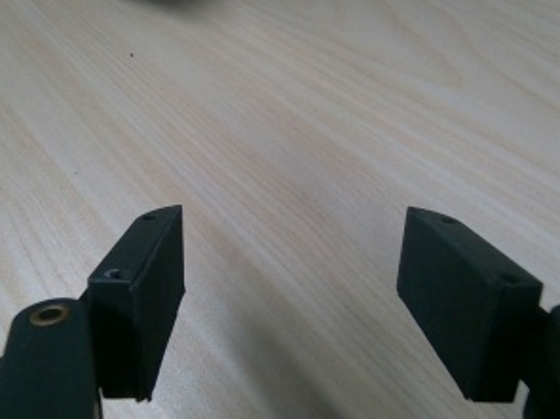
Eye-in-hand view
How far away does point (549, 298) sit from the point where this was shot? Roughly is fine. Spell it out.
twelve centimetres
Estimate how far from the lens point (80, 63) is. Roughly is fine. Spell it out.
eighteen centimetres
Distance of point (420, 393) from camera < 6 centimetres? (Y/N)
N
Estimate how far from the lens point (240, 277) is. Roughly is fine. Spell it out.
thirteen centimetres
